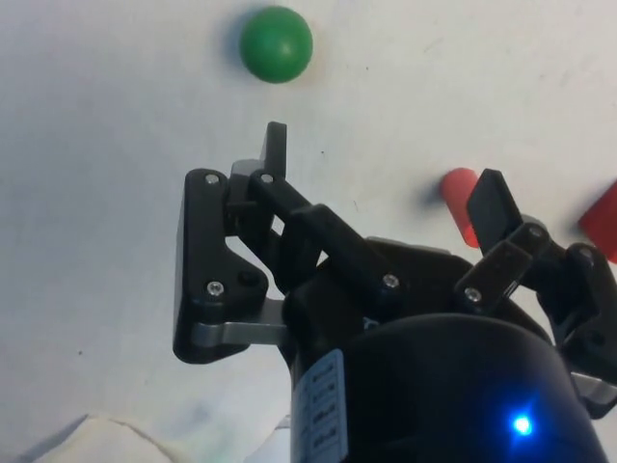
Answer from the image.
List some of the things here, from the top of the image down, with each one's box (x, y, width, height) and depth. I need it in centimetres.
- green ball: [240, 7, 72, 76]; 33.0 cm
- red block: [440, 168, 39, 80]; 42.7 cm

